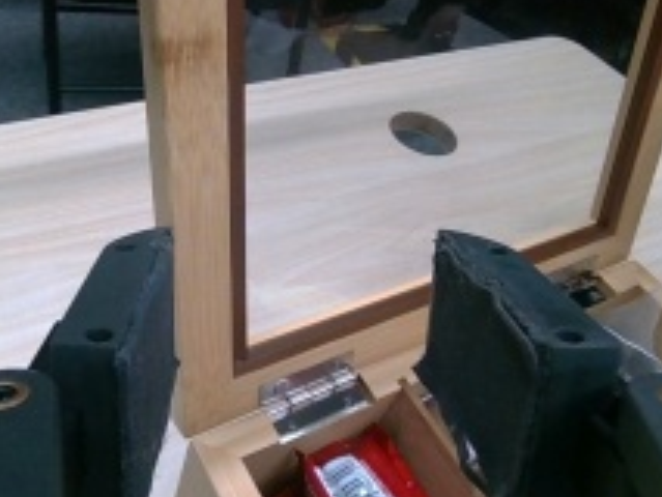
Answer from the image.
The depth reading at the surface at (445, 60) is 22.1 centimetres.
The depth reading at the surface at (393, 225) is 23.7 centimetres.
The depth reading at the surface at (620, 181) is 30.5 centimetres.
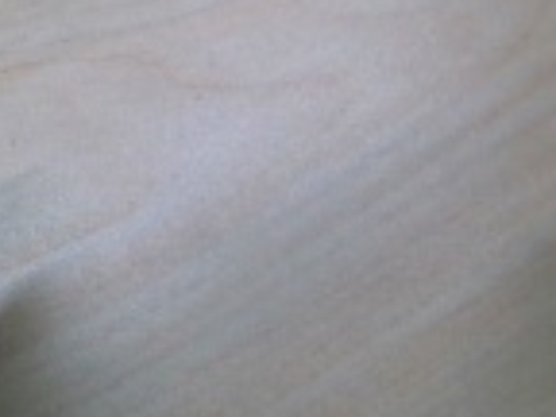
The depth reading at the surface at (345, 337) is 10.2 centimetres.
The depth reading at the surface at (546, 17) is 12.5 centimetres.
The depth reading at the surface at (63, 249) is 10.6 centimetres.
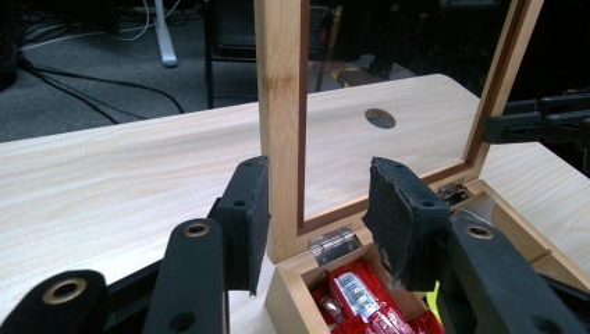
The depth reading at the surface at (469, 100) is 24.8 centimetres.
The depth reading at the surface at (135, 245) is 26.6 centimetres.
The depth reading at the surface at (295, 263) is 20.3 centimetres.
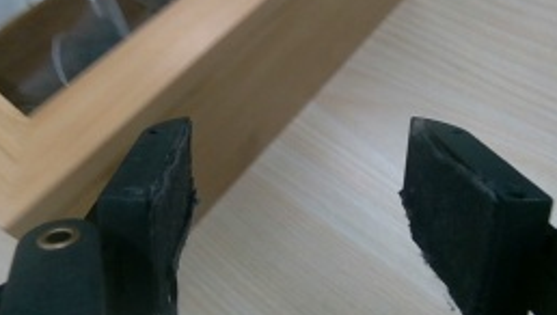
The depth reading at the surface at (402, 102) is 23.3 centimetres.
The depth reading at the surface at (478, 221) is 7.4 centimetres.
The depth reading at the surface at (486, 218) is 7.2 centimetres.
